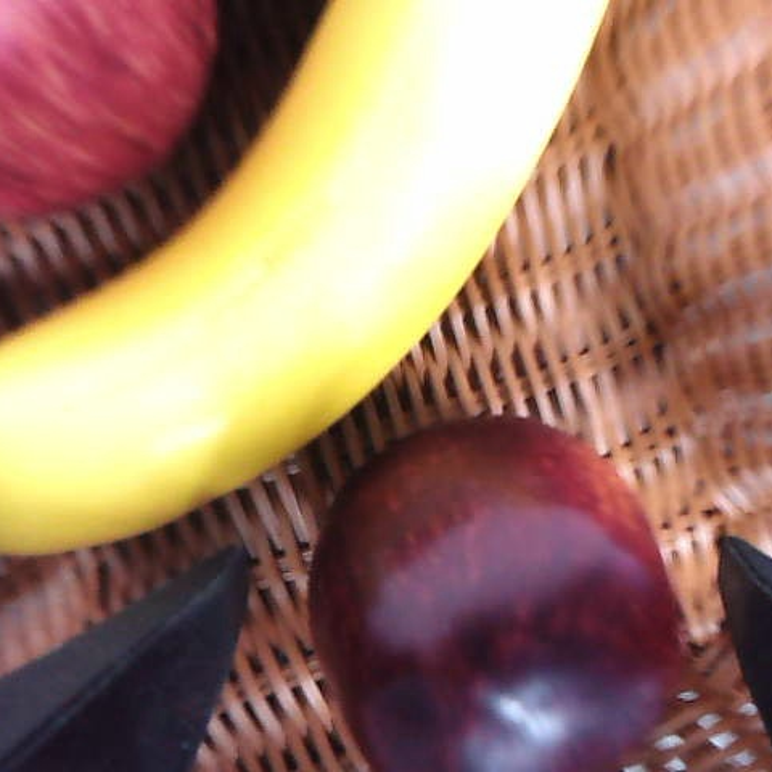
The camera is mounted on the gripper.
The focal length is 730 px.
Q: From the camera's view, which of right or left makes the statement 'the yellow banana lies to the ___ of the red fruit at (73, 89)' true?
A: right
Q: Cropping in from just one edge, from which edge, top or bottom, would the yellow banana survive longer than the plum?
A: bottom
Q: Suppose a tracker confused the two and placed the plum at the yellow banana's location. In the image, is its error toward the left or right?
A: left
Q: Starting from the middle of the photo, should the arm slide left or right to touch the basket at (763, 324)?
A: right
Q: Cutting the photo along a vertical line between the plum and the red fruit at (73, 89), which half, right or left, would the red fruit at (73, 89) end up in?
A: left
